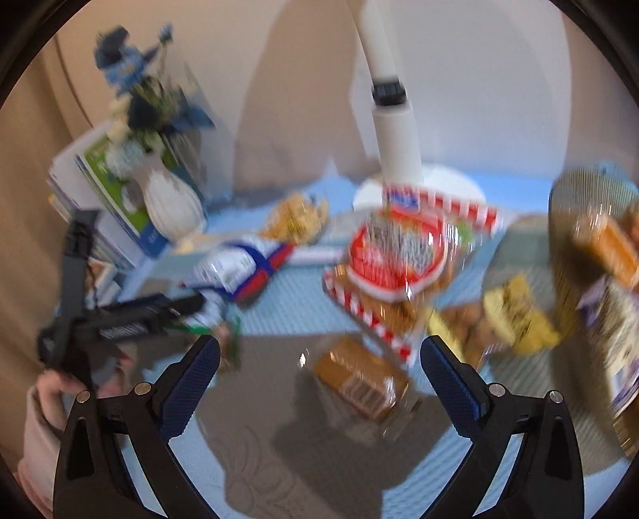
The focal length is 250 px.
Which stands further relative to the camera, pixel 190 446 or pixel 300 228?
pixel 300 228

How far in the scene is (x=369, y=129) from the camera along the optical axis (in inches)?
11.59

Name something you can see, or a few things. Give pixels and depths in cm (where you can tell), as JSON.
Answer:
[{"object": "red-and-white bag", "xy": [403, 260], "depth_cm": 14.8}, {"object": "ribbed glass plate", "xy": [575, 224]}, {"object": "small brown wrapped bar", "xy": [362, 383], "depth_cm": 14.5}]

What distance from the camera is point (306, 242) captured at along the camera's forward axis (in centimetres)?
25.1

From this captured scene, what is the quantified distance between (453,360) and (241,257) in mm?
193

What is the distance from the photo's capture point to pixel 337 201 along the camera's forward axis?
0.324 metres

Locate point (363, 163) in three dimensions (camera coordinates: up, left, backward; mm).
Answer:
(154, -68, -340)

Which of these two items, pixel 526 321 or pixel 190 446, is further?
pixel 190 446

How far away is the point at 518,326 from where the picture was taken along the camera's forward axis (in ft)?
0.372

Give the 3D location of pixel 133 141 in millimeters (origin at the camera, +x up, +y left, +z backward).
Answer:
(174, 252, -236)

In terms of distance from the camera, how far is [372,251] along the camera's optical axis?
0.167 metres

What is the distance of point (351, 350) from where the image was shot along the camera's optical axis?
0.536 feet

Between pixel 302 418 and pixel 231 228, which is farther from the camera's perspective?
pixel 231 228

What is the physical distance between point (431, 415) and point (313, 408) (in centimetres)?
8.0

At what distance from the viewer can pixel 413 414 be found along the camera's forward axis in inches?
5.06

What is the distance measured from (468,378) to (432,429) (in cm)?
8.0

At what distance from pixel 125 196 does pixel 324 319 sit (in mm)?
408

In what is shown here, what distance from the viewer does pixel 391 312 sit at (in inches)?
5.95
